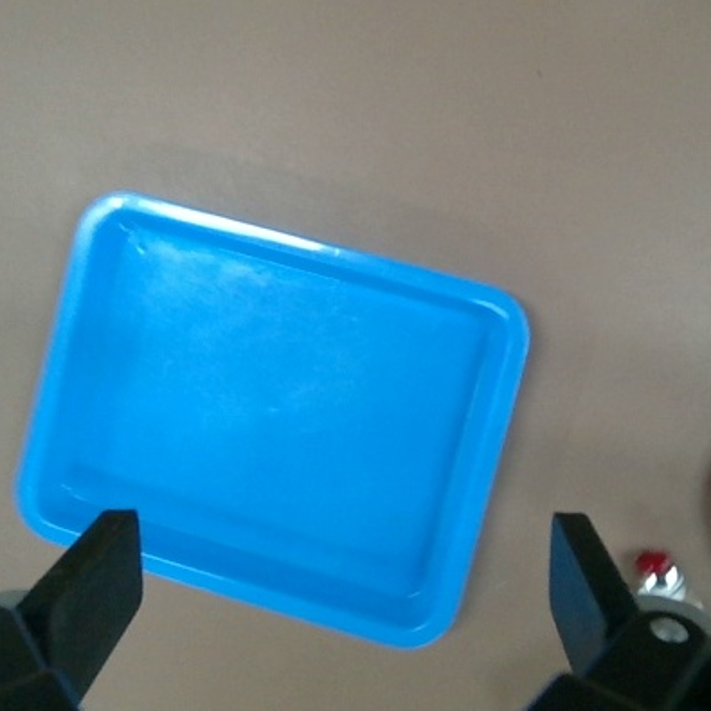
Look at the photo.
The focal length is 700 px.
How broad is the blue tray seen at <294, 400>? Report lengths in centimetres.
33.6
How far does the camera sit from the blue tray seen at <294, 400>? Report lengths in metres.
0.524
